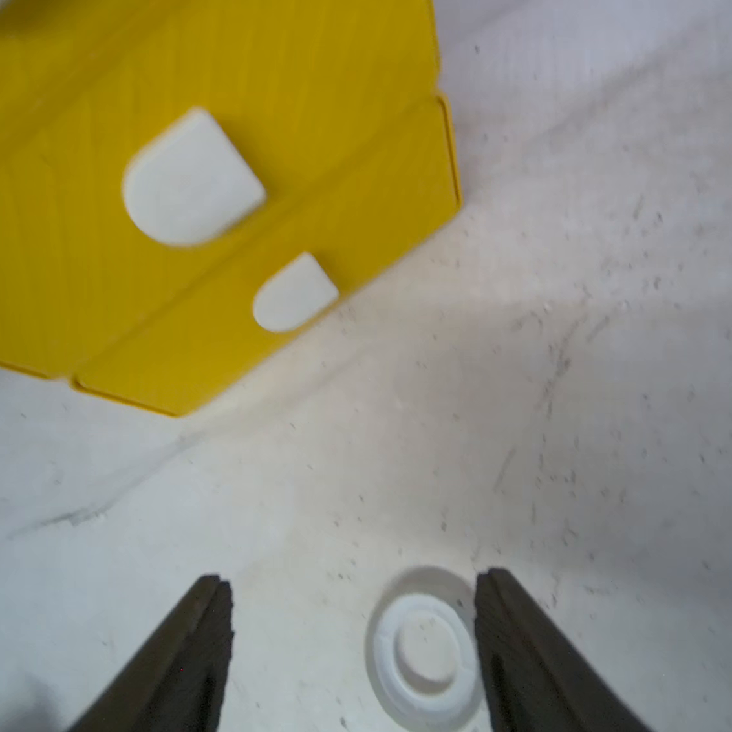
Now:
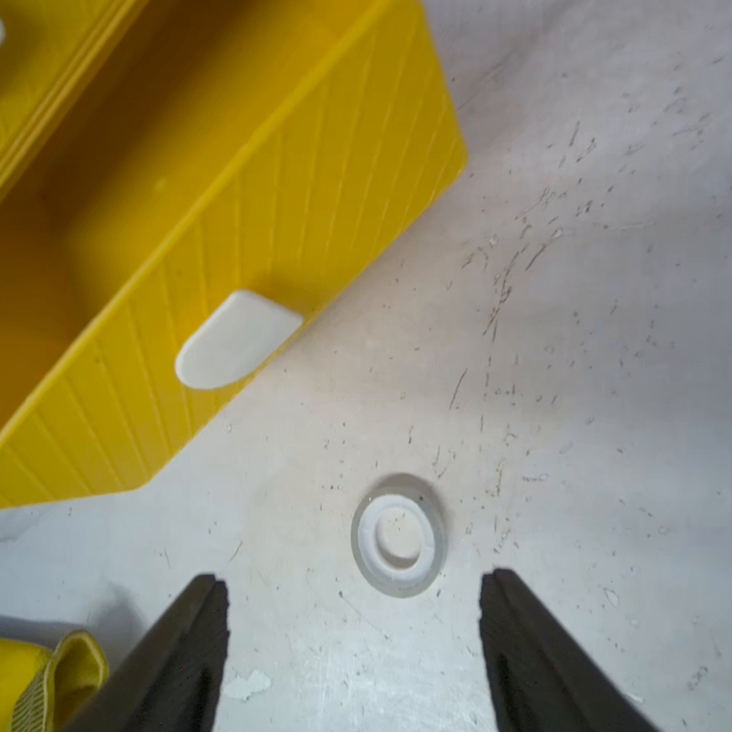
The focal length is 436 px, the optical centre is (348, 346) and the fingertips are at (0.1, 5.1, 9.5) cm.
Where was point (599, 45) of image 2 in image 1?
[662, 125]
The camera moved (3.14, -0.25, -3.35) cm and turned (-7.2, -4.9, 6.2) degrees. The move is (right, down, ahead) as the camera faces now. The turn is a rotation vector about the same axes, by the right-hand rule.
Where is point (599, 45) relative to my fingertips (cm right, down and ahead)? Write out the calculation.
Same point in image 1: (662, 125)
Lens distortion: small
With the camera's turn undone = (662, 125) rotated by (7.2, 4.9, -6.2) degrees = (720, -10)
Disparity in x = 720 - 599 = 121 px
Pixels from centre = 720 - 348 = 372 px
Depth = (focal length * move right - pixels from centre * move ahead) / disparity = (436 * 3.14 - 372 * (-3.35)) / 121 = (1369.04 - (-1246.2)) / 121 = 2615.24 / 121 = 21.6 cm
Right of the camera ≈ 12.4 cm
Down from the camera ≈ -13.9 cm
Offset = (right, down, depth) - fingertips = (12.4, -13.9, 21.6) - (0.1, 5.1, 9.5) = (12.3, -19.0, 12.1) cm
Between the fingers? no
